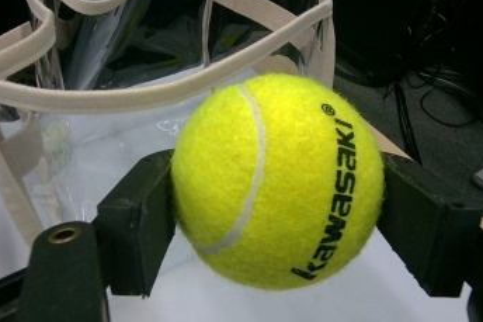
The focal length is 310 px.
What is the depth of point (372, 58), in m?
1.496
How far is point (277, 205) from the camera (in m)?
0.070
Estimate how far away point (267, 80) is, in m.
0.081
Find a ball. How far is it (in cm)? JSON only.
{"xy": [278, 187], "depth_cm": 6.9}
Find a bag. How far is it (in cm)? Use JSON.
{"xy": [91, 80], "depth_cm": 33.0}
